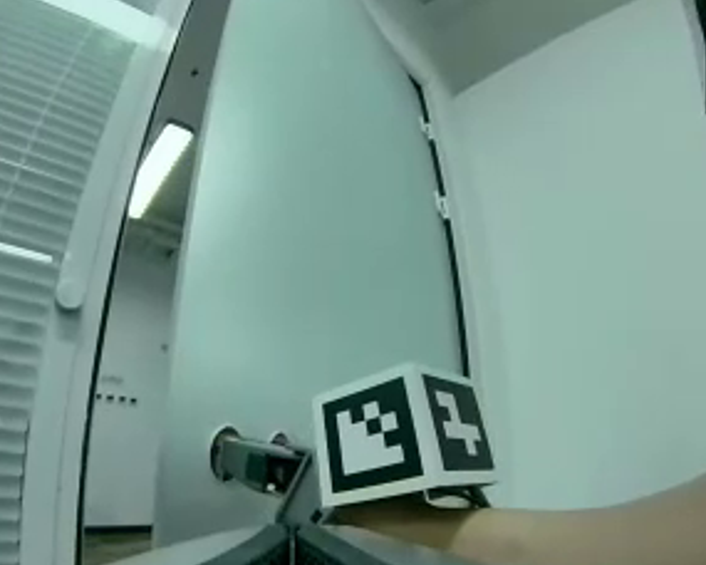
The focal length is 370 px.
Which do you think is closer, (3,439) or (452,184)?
(3,439)

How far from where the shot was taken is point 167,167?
7.907 ft

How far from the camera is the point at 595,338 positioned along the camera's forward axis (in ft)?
3.24

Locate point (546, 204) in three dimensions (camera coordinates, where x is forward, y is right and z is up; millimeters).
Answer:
(1205, 633, 266)

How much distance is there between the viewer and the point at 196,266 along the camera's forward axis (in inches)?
17.80

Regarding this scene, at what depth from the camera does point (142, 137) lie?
44.0 centimetres

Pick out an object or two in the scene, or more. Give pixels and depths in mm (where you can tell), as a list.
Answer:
- door (315, 261): 642 mm
- metal fitting (251, 457)

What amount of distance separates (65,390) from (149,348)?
3.80 metres

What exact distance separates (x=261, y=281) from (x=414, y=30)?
1649mm

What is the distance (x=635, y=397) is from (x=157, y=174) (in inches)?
112.71

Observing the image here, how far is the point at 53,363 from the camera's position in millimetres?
287

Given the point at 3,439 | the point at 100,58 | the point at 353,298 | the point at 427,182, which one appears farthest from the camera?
the point at 427,182

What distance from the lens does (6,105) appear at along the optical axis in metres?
0.32

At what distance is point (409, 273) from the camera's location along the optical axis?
870mm

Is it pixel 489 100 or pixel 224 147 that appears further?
pixel 489 100

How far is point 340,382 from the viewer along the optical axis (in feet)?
1.95

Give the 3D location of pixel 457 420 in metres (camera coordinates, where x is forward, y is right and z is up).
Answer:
(0.194, 0.058, -0.073)

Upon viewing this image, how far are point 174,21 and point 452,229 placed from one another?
2.822ft
